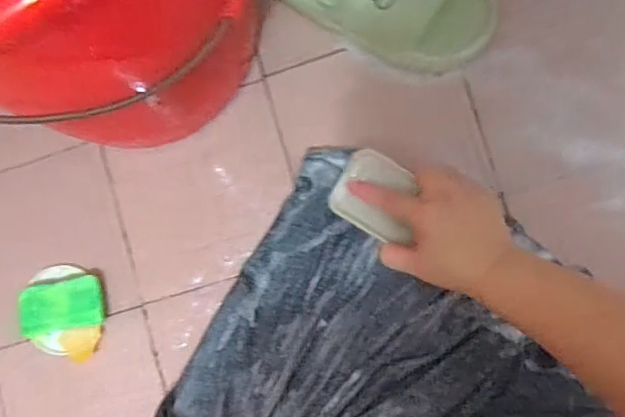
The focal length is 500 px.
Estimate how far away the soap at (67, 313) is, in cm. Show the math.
Edges: (73, 264), (73, 361)
Real span ≈ 11.1 cm
Span in pixels = 361 - 264 = 97 px
Distance = focal length × real span / span in pixels = 500 × 11.1 / 97 = 57.2 cm
